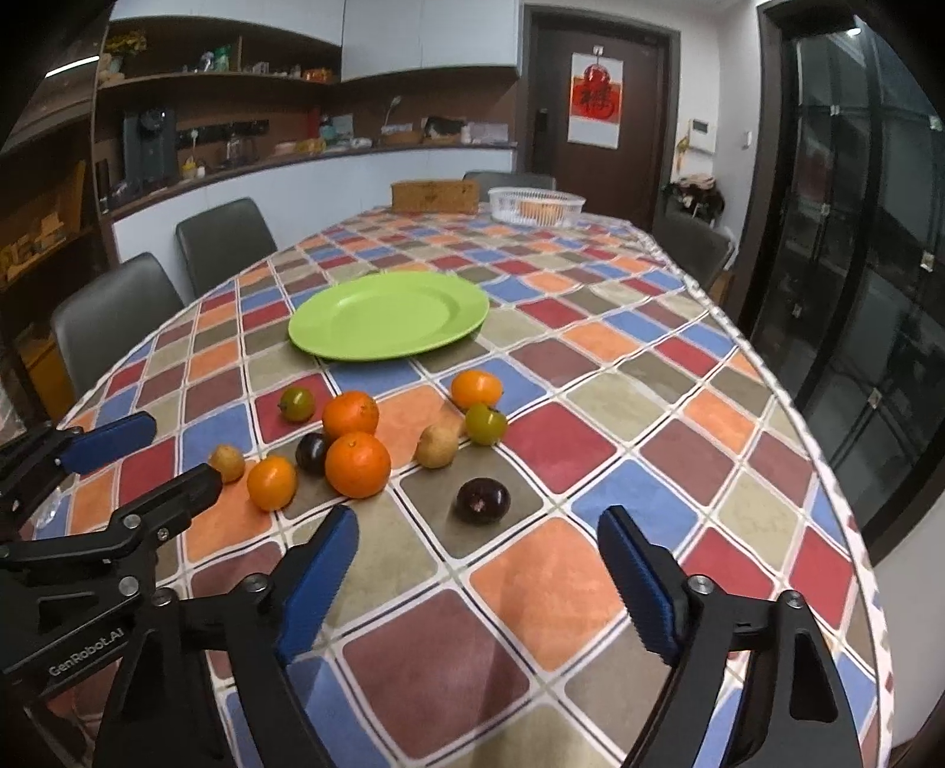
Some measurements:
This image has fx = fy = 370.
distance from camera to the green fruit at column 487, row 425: 235 mm.
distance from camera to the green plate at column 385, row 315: 387 mm.
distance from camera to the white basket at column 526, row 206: 800 mm.
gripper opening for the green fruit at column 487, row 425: 28 mm.
